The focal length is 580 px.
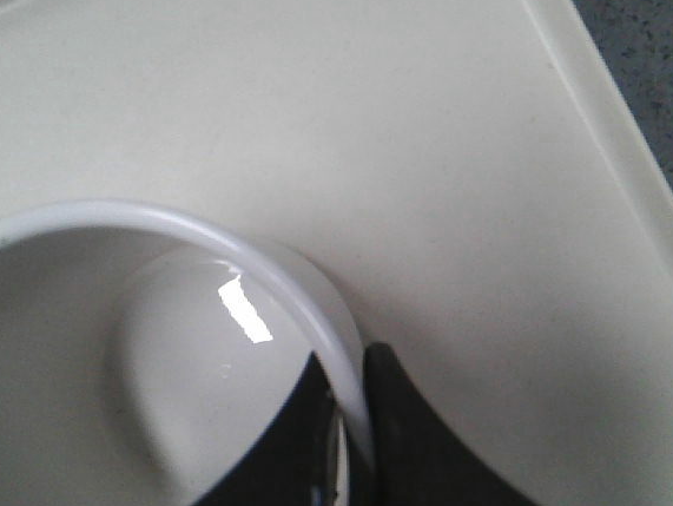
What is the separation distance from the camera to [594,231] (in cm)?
18.8

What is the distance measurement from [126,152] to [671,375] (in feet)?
0.619

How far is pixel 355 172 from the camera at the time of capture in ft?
0.613

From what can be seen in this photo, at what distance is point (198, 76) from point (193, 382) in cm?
9.6

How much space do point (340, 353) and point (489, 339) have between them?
10.1 centimetres

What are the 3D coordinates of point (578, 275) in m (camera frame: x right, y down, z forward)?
(0.079, 0.007, 0.187)

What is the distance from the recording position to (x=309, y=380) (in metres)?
0.100

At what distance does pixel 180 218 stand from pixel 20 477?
0.072 meters

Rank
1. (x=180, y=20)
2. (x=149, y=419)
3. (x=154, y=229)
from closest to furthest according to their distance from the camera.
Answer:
(x=154, y=229), (x=149, y=419), (x=180, y=20)

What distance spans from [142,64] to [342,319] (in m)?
0.104

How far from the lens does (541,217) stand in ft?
0.617

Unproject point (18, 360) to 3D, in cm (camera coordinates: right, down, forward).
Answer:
(-7.1, 2.4, 13.3)

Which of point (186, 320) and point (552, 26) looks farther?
point (552, 26)

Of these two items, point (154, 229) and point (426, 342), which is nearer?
point (154, 229)

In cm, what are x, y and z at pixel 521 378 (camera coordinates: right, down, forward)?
(5.9, 4.0, 18.6)

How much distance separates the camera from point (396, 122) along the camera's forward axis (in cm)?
18.8

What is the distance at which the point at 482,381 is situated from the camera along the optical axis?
18.5cm

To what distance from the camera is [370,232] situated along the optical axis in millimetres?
186

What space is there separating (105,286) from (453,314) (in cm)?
10.4

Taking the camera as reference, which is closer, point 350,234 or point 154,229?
point 154,229

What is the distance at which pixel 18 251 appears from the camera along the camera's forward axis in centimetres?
10.4

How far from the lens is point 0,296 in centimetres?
11.7

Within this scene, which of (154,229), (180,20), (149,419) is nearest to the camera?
(154,229)
